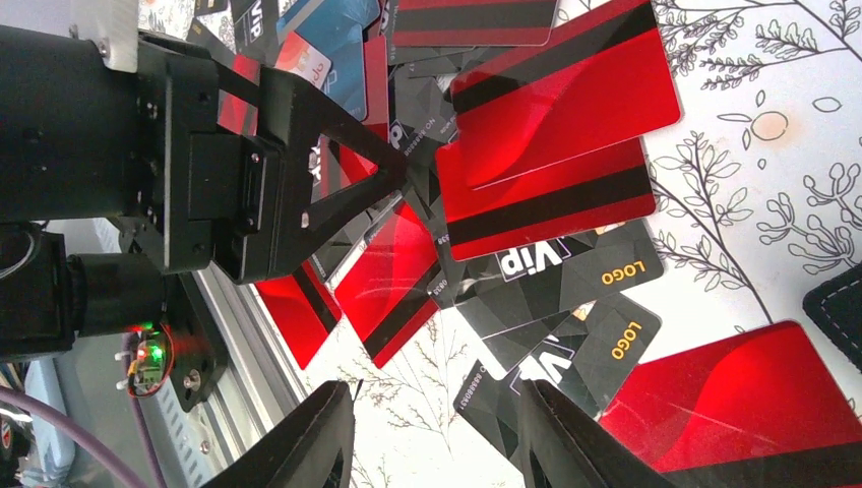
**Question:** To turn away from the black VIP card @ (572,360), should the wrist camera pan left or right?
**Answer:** Left

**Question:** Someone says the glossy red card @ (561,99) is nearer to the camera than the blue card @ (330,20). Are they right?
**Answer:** Yes

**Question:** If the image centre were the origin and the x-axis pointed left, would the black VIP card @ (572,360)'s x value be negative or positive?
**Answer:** Negative

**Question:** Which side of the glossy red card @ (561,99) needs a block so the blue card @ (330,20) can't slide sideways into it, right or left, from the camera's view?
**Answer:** Left

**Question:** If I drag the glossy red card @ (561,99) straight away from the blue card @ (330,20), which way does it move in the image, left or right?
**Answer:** Right

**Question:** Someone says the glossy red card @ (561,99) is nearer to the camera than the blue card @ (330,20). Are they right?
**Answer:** Yes

